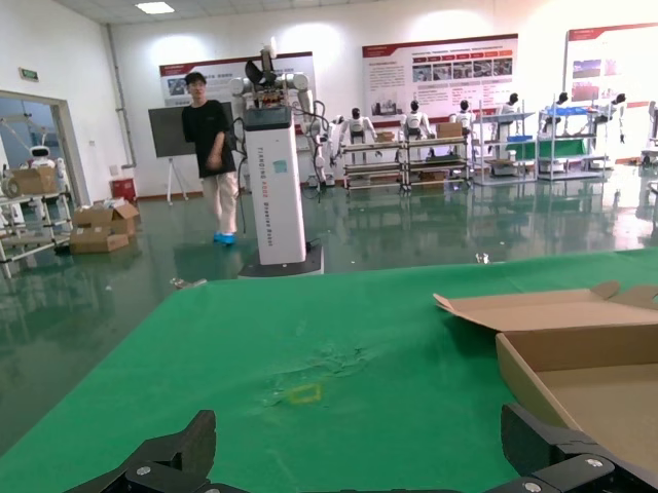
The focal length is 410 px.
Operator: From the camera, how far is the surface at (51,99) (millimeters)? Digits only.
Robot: 5581
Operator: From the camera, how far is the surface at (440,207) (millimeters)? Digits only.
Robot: 4779
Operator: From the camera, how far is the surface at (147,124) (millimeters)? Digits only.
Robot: 6873
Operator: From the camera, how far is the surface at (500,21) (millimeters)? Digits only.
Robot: 6302
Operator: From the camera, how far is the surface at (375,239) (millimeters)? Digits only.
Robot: 3821
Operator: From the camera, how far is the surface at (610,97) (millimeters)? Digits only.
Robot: 6226
